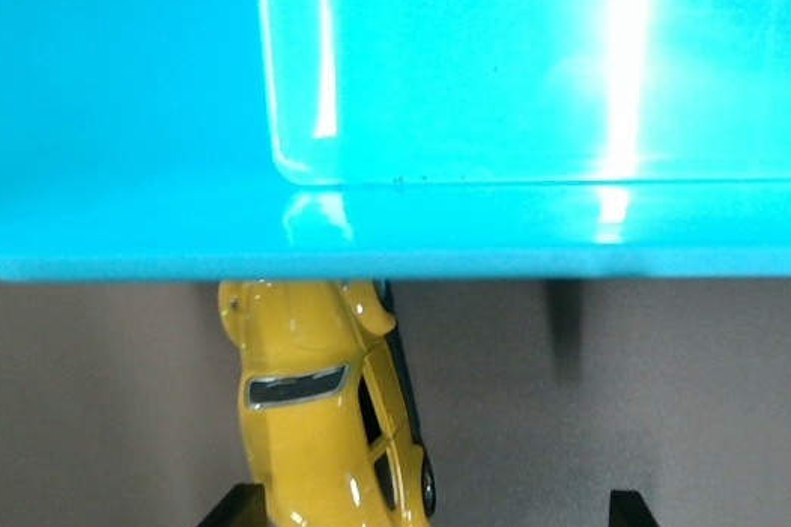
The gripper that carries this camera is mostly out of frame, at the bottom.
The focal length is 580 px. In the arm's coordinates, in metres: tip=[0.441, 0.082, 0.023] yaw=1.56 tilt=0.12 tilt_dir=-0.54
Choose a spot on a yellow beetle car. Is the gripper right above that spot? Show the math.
Yellow beetle car: at (328, 411)
Spot straight below the gripper: (449, 470)
Gap right in the picture ≈ -0.029 m
Gap up in the picture ≈ 0.032 m
Picture right, in the arm's axes = (cos(yaw), sin(yaw)) = (cos(1.56), sin(1.56)) = (0.011, 1.000)
Picture up, in the arm's axes = (-sin(yaw), cos(yaw)) = (-1.000, 0.011)
Move = gap right × picture right + gap up × picture up = -0.029 × (0.011, 1.000) + 0.032 × (-1.000, 0.011) = (-0.032, -0.029) m
Goal = tip + move = (0.441, 0.082) + (-0.032, -0.029) = (0.409, 0.053) m
Length of the move = √((-0.032)² + (-0.029)²) = 0.043 m
Lined up (within 0.02 m)? 0.043 ≥ 0.02, so no
